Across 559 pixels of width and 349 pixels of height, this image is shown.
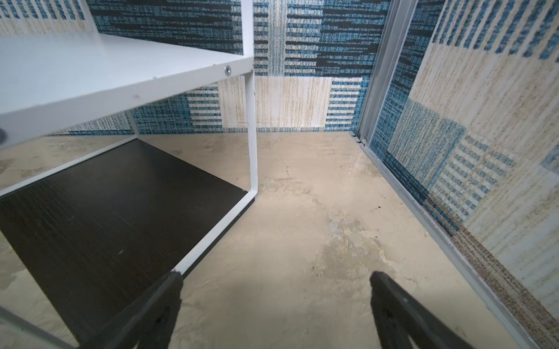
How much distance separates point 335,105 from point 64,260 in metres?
0.52

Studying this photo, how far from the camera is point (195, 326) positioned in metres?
0.17

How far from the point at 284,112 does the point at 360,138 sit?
0.20 m

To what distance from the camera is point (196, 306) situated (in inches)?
7.23

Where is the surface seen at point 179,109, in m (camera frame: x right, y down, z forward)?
(-0.226, -0.137, 0.457)

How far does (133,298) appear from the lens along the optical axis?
18.2 centimetres

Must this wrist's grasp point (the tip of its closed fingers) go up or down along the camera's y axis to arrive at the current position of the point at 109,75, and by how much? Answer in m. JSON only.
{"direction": "up", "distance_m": 0.105}

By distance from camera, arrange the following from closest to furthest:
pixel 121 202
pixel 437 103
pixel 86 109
pixel 86 109, pixel 121 202, pixel 437 103

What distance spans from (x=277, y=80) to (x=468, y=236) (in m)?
0.42

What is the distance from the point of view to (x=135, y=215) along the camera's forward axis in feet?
0.84

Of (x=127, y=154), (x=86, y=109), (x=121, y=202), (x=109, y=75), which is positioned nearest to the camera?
(x=86, y=109)

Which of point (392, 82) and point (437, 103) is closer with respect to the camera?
point (437, 103)

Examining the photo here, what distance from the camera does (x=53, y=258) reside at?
208mm

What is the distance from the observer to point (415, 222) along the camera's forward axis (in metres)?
0.27

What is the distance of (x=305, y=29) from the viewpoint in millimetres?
392

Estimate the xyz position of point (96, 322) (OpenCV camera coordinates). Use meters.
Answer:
(-0.154, 0.119, 0.167)

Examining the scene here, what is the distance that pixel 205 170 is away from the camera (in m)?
0.34

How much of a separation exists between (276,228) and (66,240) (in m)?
0.24

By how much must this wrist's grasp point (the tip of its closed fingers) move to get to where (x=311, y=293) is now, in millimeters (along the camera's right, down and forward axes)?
(35, 62, 101)

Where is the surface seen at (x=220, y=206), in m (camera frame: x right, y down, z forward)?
(-0.076, 0.042, 0.269)

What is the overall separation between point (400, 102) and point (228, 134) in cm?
37.0

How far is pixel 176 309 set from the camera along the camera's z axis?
0.09m

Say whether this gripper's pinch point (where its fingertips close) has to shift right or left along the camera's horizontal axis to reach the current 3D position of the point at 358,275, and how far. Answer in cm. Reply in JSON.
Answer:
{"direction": "right", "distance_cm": 8.8}

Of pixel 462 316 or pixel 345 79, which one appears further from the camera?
pixel 345 79

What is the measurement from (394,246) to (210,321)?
0.715 feet

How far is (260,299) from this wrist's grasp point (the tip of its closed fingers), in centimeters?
11.6

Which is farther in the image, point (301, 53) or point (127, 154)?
point (301, 53)
